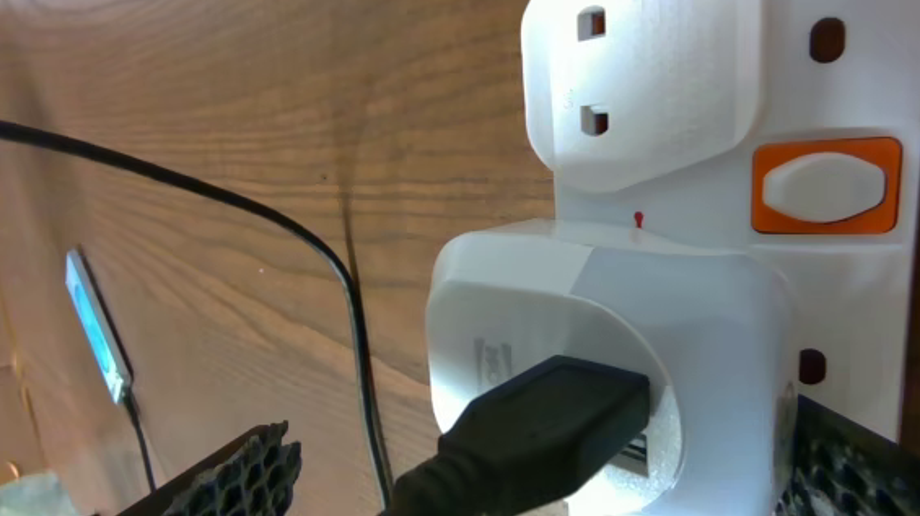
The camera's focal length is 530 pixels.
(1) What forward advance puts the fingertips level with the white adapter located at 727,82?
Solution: Roughly 0.9 inches.
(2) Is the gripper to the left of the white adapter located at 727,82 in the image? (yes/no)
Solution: Yes.
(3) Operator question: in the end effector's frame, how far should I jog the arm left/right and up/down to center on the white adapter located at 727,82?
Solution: Right: 1.5 inches; up: 2.4 inches.
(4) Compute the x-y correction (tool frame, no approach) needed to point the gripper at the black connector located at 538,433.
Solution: Right: 0.2 inches; up: 1.1 inches.
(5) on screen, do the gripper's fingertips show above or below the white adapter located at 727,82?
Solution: Below.
